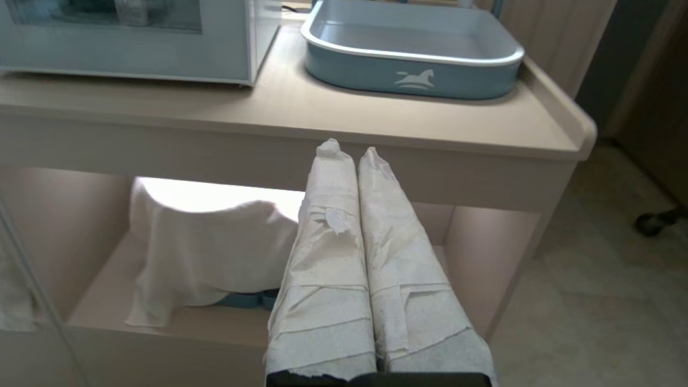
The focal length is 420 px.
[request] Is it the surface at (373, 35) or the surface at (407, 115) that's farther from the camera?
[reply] The surface at (373, 35).
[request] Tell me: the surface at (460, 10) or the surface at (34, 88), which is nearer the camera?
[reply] The surface at (34, 88).
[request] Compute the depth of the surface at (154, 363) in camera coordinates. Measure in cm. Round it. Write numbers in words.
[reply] Eighty-nine centimetres.
